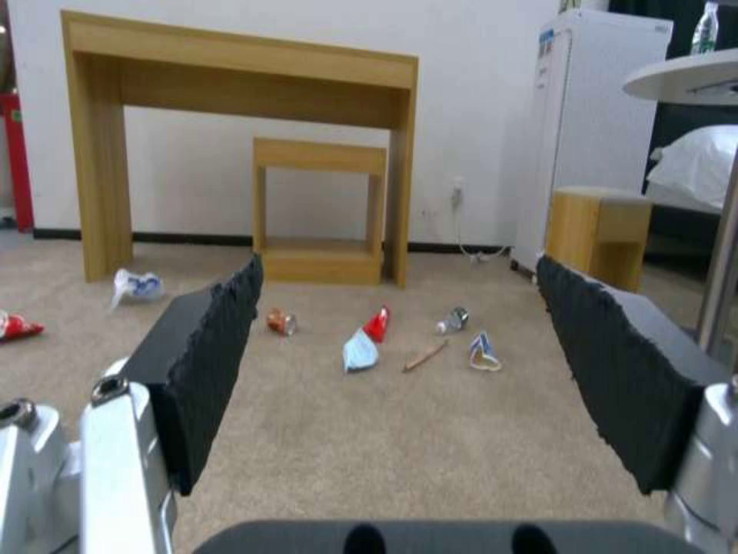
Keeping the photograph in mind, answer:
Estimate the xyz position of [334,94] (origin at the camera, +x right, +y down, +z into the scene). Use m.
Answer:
(-0.174, -0.673, 1.824)

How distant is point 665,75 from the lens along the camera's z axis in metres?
1.182

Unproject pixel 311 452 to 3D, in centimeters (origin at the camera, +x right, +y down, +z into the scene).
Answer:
(-12.4, 28.1, 78.3)

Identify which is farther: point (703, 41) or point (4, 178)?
point (4, 178)

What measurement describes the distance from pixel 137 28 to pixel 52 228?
3.785 ft

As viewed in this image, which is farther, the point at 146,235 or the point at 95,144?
the point at 146,235

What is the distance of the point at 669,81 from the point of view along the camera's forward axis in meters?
1.237

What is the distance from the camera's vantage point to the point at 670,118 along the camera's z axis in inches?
102.38

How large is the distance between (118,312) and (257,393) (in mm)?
685

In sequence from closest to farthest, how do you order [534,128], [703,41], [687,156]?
[703,41] → [534,128] → [687,156]

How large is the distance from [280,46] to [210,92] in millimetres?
479

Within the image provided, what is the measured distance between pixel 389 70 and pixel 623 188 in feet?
4.400

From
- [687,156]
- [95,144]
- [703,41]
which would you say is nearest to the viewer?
[703,41]

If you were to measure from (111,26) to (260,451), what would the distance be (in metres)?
1.365

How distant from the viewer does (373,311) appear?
1.487 m

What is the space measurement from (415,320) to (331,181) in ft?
3.418

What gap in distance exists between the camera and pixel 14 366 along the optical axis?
96.4cm

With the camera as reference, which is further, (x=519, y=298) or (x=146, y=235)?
(x=146, y=235)

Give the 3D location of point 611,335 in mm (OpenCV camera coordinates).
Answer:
(66, 12, 101)

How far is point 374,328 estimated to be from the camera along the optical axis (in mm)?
1275

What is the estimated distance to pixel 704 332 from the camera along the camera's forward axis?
4.151ft

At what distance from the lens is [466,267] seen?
216.4 cm

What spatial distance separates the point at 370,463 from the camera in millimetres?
771
